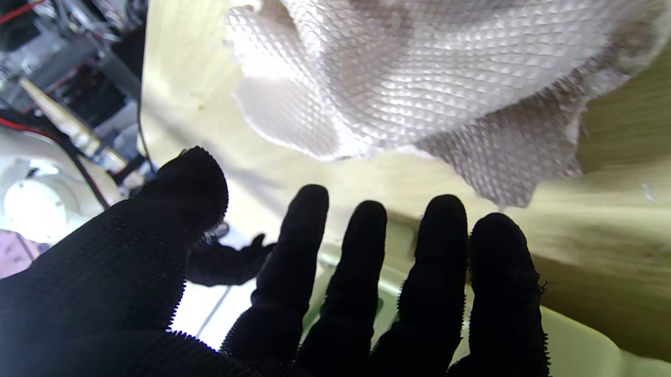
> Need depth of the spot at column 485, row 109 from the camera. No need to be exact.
113 mm
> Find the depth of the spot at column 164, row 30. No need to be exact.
256 mm
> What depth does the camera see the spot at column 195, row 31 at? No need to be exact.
231 mm
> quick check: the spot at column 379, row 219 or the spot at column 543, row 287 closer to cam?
The spot at column 379, row 219
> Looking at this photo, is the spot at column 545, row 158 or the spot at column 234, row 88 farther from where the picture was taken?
The spot at column 234, row 88
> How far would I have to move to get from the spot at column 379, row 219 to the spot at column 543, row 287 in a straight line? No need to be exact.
175 mm
